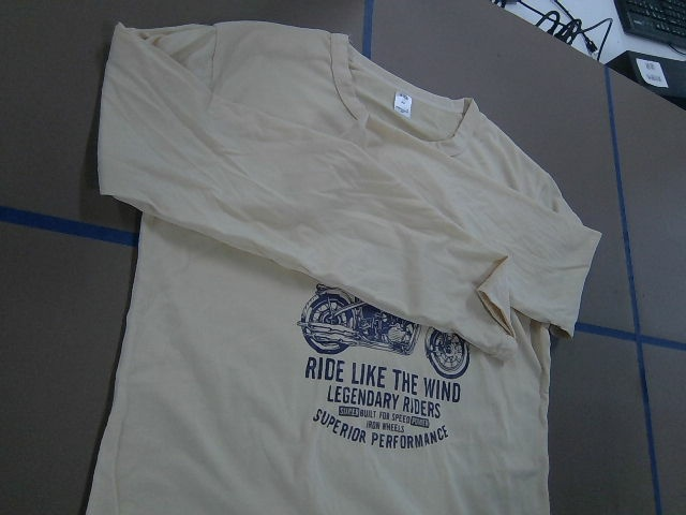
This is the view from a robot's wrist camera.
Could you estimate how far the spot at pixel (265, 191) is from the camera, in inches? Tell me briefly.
The spot at pixel (265, 191) sits about 16.1 in away.
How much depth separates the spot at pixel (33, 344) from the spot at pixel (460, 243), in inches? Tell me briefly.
The spot at pixel (460, 243) sits 7.5 in further back.
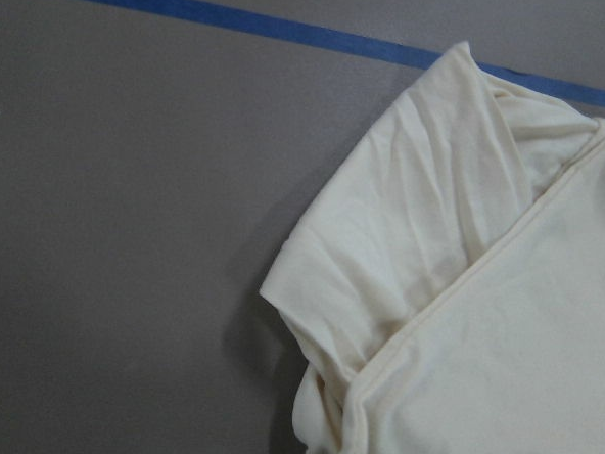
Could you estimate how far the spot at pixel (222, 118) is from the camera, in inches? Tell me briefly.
The spot at pixel (222, 118) sits about 7.3 in away.
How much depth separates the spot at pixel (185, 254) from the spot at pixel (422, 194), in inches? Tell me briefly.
The spot at pixel (422, 194) sits 1.1 in further back.
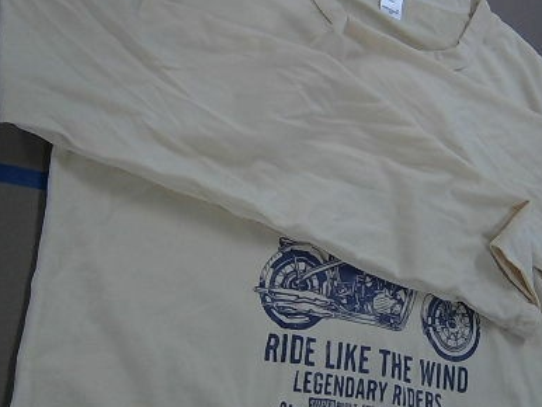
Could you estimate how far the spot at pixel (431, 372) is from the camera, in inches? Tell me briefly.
The spot at pixel (431, 372) sits about 17.2 in away.
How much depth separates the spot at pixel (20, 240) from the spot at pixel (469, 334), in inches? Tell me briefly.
The spot at pixel (469, 334) sits 4.3 in further back.
